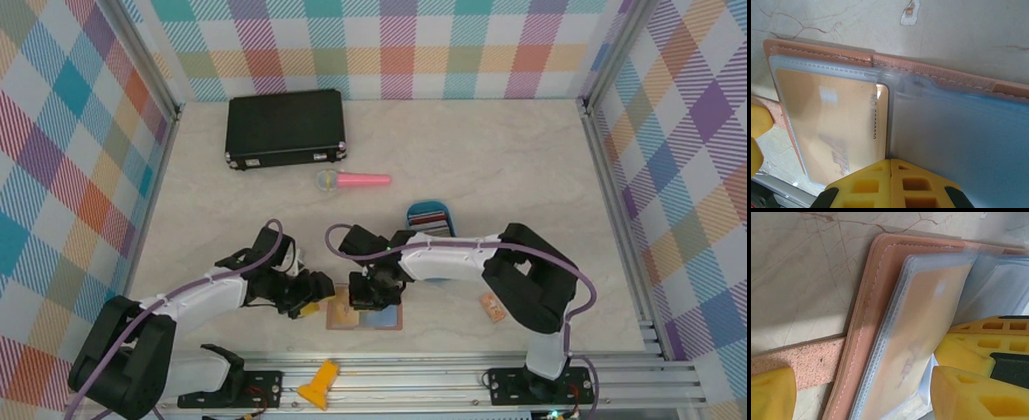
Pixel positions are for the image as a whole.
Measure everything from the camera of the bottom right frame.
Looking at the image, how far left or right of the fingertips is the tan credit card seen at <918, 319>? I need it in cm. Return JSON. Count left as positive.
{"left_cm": -2.5}
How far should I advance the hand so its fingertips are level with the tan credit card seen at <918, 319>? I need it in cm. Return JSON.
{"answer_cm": 2.9}
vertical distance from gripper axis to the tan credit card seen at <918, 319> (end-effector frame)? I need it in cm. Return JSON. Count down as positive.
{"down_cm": -0.5}
